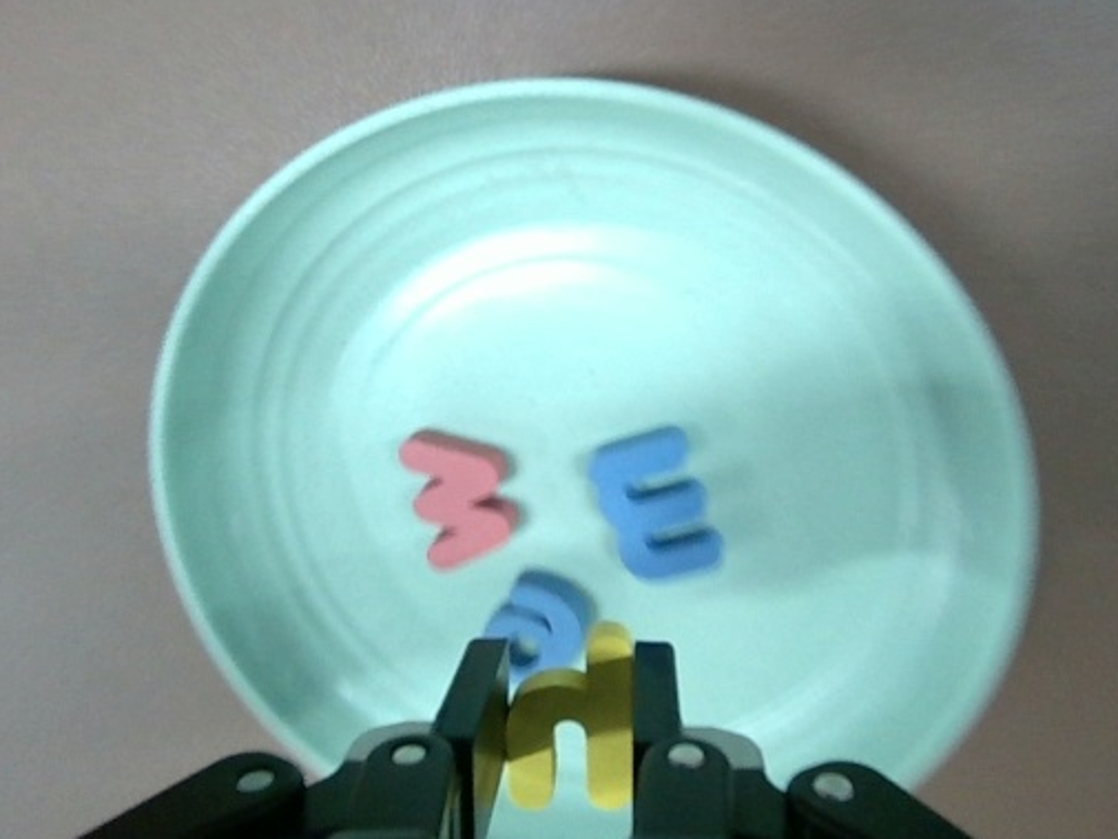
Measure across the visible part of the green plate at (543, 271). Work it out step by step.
True size ~ 19.1 cm
Edges: (154, 416), (1026, 441)
Size in pixels = sqrt((1026 - 154)**2 + (441 - 416)**2) = 872 px
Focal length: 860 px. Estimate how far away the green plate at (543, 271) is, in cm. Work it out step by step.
Depth = focal length * true size / size in pixels = 860 * 19.1 / 872 = 18.8 cm
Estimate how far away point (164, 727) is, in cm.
26.7
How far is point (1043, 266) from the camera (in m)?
0.186
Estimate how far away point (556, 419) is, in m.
0.208
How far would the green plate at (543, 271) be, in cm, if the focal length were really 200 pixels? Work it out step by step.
Depth = focal length * true size / size in pixels = 200 * 19.1 / 872 = 4.4 cm
